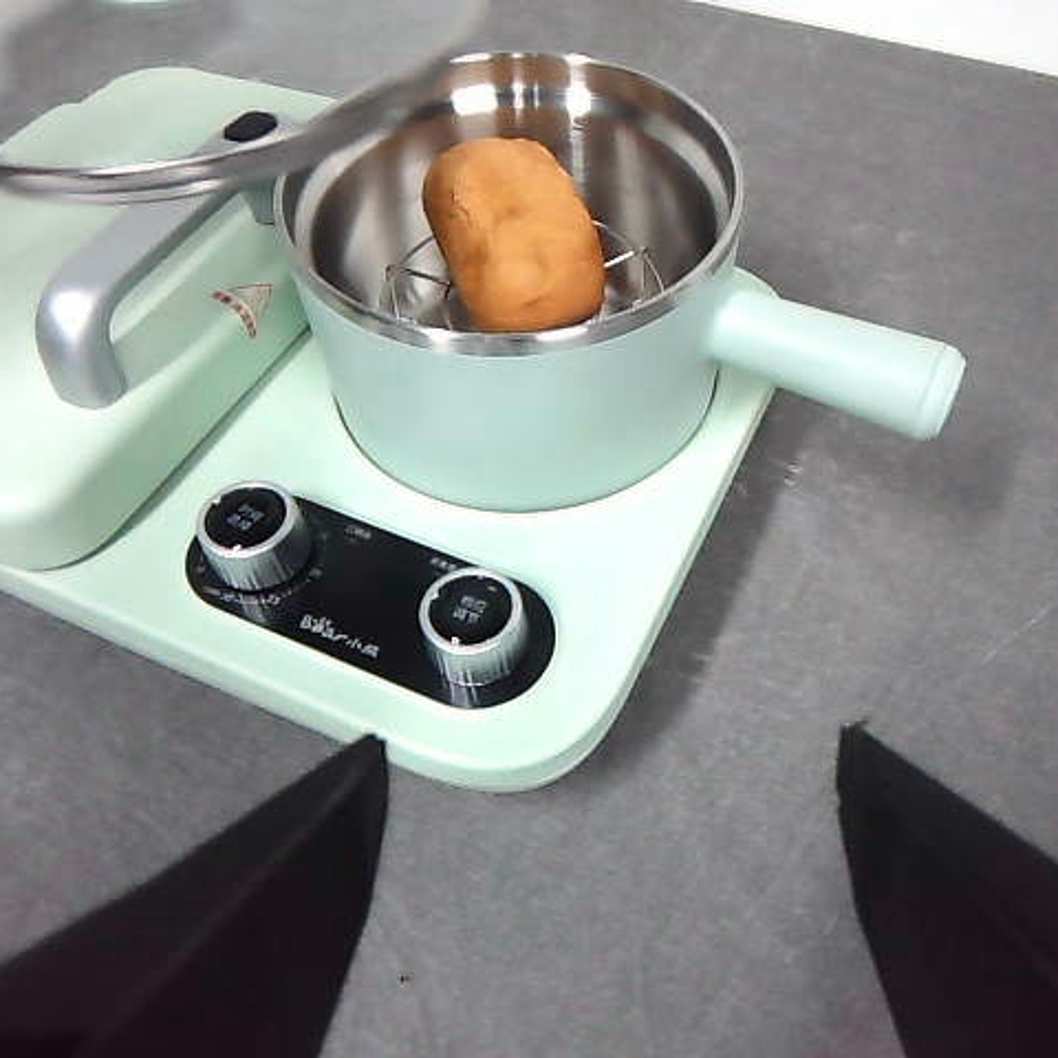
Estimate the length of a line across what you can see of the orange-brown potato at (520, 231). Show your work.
Real size ≈ 5.2 cm
Edge pixels: (445, 260), (585, 207)
Apparent size = √((585 - 445)² + (260 - 207)²) = 150 px
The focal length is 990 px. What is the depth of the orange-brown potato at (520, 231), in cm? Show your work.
Distance from the camera = focal length · real size / apparent size = 990 · 5.2 / 150 = 34.3 cm
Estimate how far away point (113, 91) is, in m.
0.468
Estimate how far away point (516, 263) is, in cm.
32.7
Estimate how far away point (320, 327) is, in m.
0.325
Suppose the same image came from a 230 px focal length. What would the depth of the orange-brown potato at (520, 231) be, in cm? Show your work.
Distance from the camera = focal length · real size / apparent size = 230 · 5.2 / 150 = 8.0 cm
